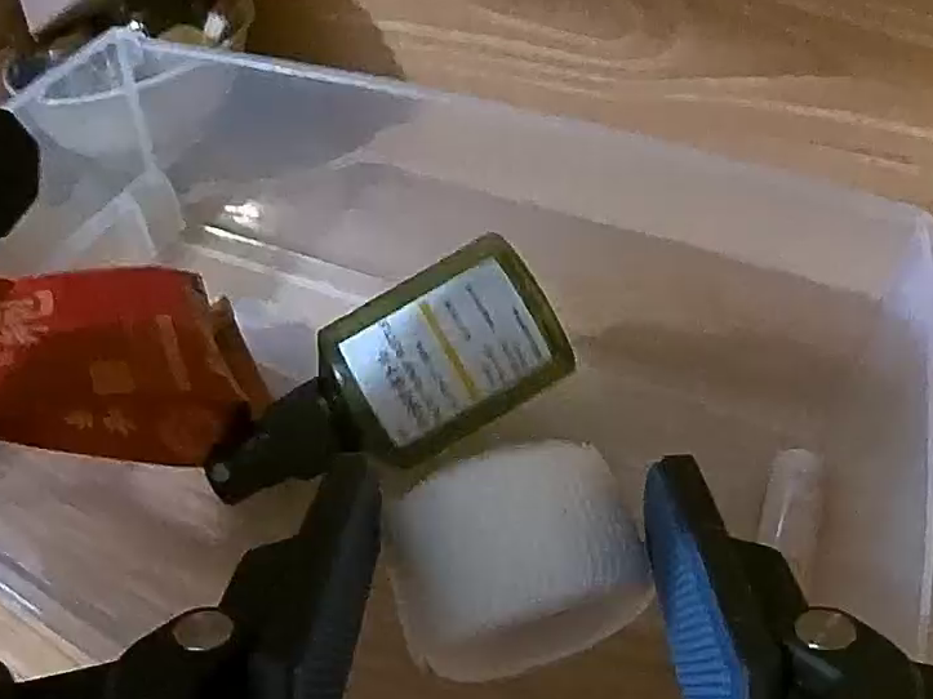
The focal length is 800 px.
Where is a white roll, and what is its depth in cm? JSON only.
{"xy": [521, 564], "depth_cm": 10.4}
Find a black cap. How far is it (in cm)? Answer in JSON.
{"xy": [280, 443], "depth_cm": 18.7}
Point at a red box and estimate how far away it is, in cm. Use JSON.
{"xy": [5, 357], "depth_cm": 16.4}
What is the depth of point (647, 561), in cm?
11.1
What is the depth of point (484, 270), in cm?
18.9
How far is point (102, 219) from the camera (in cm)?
25.3
